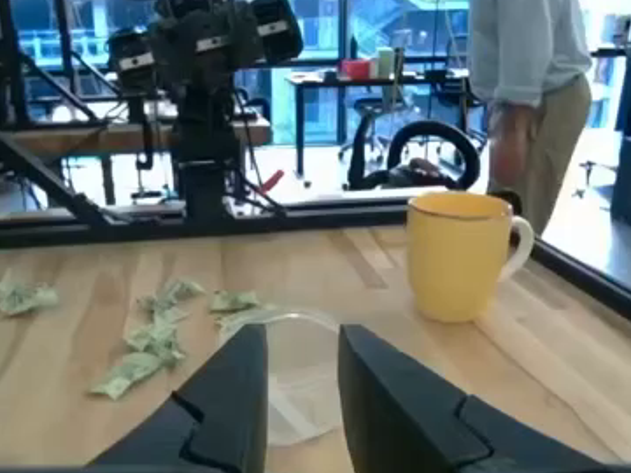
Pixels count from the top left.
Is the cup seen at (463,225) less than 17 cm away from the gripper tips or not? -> No.
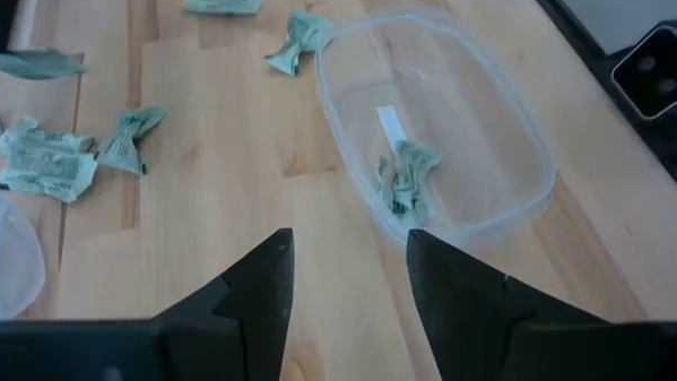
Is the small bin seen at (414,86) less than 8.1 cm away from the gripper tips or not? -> No.
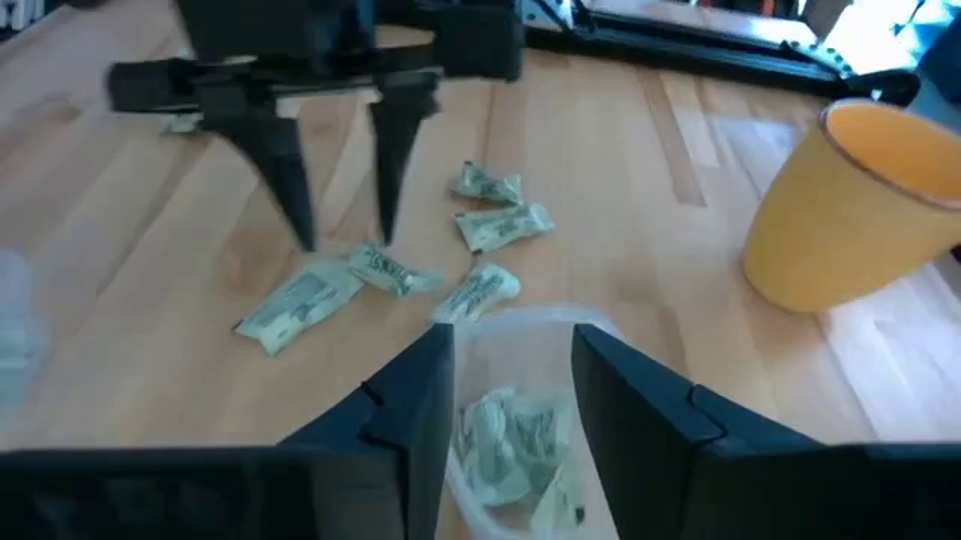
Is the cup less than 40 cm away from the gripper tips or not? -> Yes.
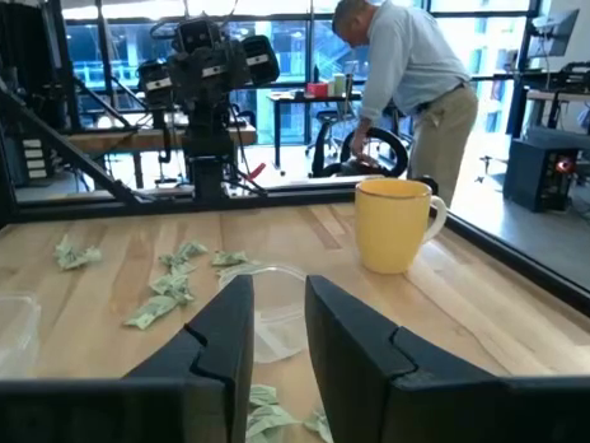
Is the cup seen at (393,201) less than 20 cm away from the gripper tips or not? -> No.
